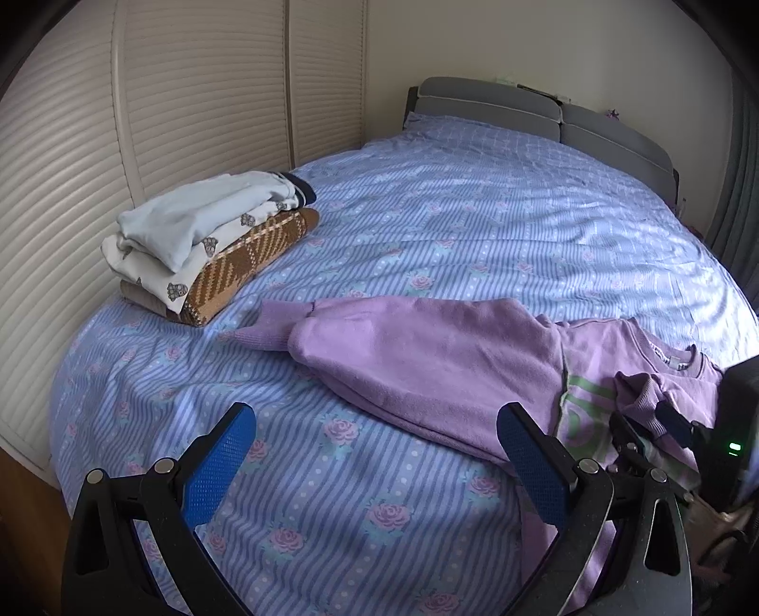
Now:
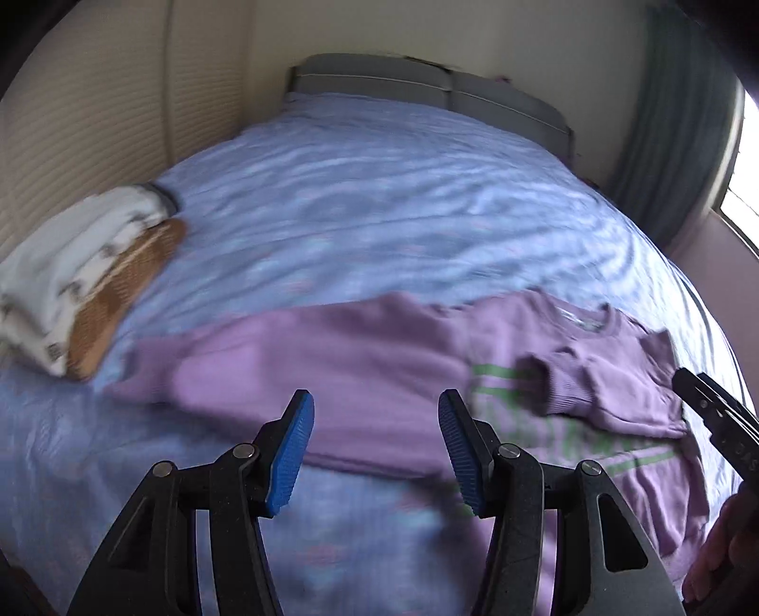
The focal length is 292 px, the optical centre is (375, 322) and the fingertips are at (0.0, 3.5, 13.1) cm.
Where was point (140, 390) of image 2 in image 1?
[257, 339]
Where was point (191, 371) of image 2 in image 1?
[313, 331]
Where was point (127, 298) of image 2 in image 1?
[254, 265]
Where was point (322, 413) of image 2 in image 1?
[426, 389]
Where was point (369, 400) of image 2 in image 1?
[470, 386]
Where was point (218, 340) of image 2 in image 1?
[341, 312]
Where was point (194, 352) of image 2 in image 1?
[320, 315]
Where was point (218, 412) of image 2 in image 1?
[333, 367]
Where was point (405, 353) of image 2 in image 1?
[509, 352]
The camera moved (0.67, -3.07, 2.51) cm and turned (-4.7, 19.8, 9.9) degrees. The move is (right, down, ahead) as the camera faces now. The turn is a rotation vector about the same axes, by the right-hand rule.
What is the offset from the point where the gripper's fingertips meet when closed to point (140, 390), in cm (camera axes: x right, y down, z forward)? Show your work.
Same point in image 1: (257, 339)
Lens distortion: too large to triangulate
Estimated depth ≈ 15.8 cm
Right of the camera ≈ -17.2 cm
Down from the camera ≈ 5.0 cm
From the fingertips = (right, down, depth) - fingertips = (-17.2, 5.0, 15.8) - (0.0, 3.5, 13.1) = (-17.2, 1.5, 2.7) cm
Between the fingers? no
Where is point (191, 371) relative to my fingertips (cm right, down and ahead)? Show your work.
Same point in image 1: (313, 331)
Lens distortion: too large to triangulate
Estimated depth ≈ 16.3 cm
Right of the camera ≈ -12.1 cm
Down from the camera ≈ 3.2 cm
From the fingertips = (right, down, depth) - fingertips = (-12.1, 3.2, 16.3) - (0.0, 3.5, 13.1) = (-12.1, -0.3, 3.2) cm
Between the fingers? no
